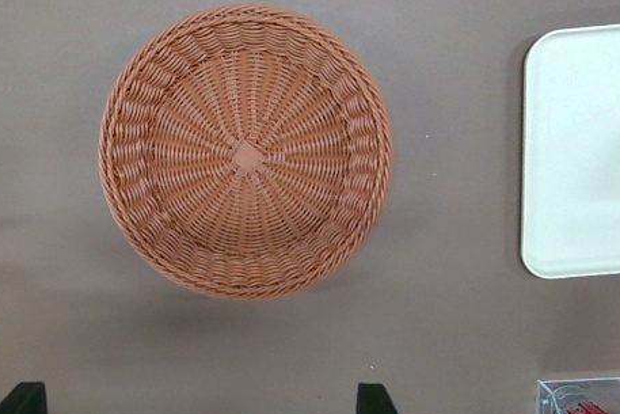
- width across the round reddish-brown wicker basket at <246, 135>: 0.29 metres
